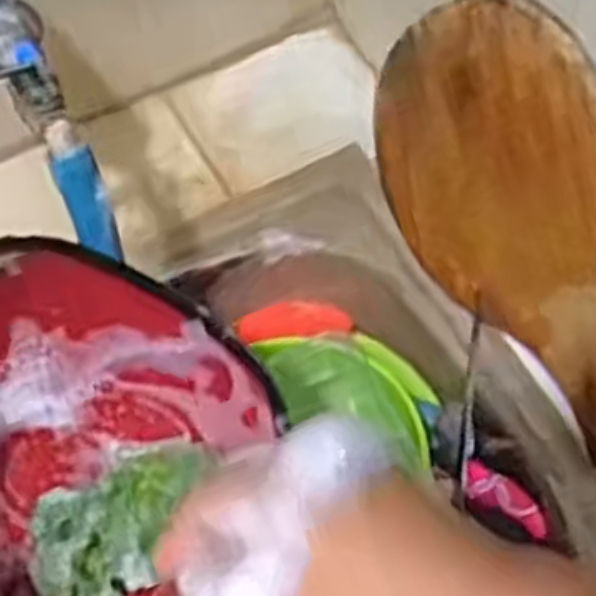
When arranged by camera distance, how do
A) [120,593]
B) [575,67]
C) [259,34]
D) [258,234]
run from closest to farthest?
[120,593], [575,67], [258,234], [259,34]

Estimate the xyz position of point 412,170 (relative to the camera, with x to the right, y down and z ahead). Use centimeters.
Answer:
(7.0, -7.7, 69.6)

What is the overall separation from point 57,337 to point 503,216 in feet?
0.849

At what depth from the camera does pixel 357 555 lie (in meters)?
0.354

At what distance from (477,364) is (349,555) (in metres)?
0.349

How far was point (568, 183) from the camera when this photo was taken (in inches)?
22.95

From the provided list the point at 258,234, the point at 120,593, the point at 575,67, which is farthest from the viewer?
the point at 258,234

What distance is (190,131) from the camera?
0.790 meters

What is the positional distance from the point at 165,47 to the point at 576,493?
0.404m

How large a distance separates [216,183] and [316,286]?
3.82 inches

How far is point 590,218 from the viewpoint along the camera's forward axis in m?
0.579

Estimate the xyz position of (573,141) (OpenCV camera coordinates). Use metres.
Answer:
(0.139, -0.078, 0.572)

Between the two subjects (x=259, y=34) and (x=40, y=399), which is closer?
(x=40, y=399)

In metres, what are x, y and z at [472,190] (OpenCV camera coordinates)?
(0.100, -0.061, 0.652)

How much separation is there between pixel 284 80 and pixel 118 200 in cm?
15.0

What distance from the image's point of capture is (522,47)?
586 mm

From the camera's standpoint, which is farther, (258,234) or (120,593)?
(258,234)

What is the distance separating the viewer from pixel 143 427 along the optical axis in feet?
1.776

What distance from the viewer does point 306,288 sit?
0.744 m

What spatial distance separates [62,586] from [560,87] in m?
0.335

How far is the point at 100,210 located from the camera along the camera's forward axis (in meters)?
0.515

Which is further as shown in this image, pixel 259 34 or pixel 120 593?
pixel 259 34

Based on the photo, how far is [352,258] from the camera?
0.735 metres
